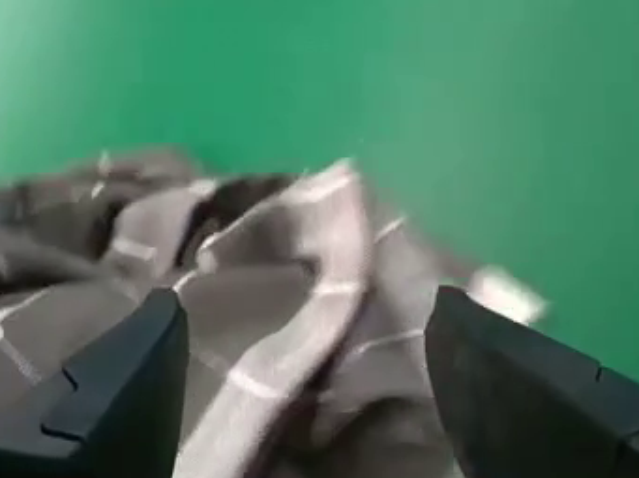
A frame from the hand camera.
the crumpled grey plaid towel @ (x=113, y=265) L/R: Left
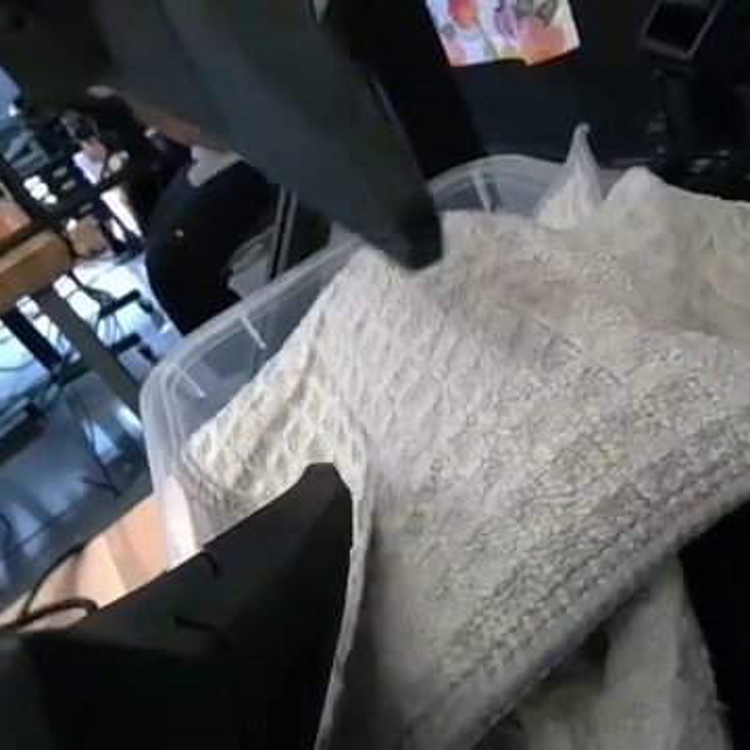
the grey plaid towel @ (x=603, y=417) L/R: Right
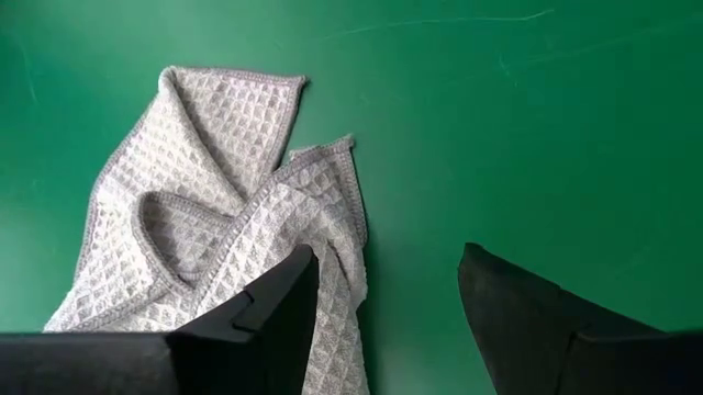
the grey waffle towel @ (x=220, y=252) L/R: Left
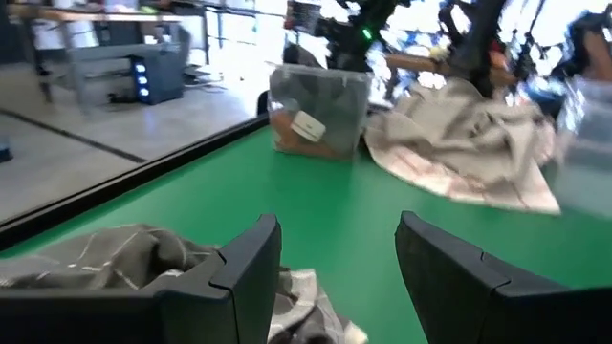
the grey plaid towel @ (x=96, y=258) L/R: Left
